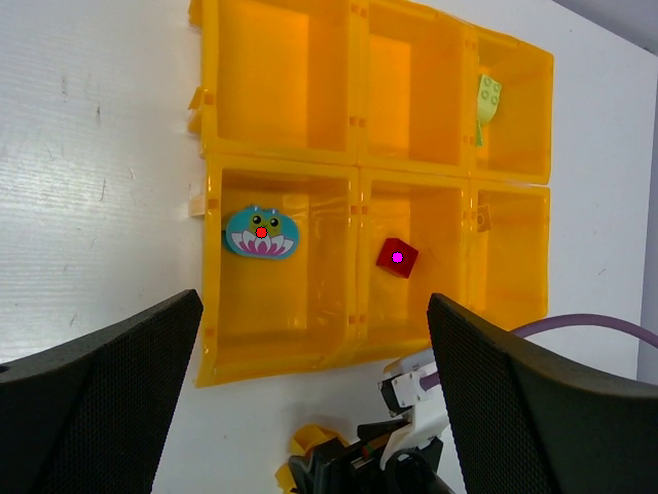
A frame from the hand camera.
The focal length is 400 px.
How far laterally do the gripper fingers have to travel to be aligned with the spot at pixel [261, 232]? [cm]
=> 5.0 left
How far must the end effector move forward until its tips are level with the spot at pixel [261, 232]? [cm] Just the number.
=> 14.0
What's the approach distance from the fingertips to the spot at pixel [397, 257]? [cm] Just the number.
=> 17.3
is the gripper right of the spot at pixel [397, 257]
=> No
